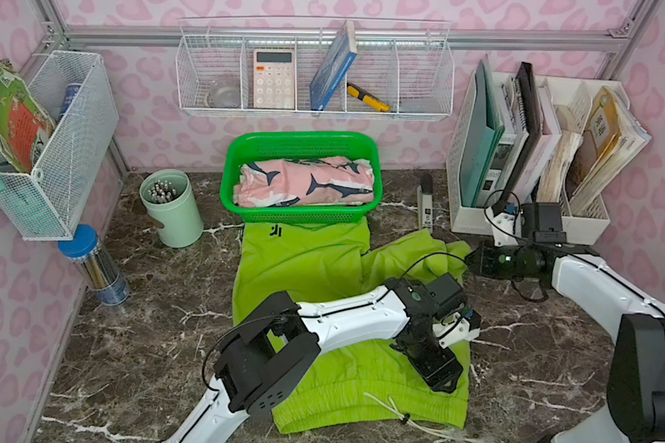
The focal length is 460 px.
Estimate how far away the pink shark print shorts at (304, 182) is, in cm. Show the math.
Edges: (303, 159), (304, 205)
Real size ≈ 10.5 cm
Size in pixels = √((304 - 303)² + (205 - 159)²) = 46 px
Distance = focal length × real size / size in pixels = 460 × 10.5 / 46 = 105.0 cm
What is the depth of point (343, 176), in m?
1.014
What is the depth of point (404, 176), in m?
1.219
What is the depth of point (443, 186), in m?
1.193
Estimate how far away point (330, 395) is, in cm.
84.2
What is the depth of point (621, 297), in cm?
53.7
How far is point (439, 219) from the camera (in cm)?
112.1
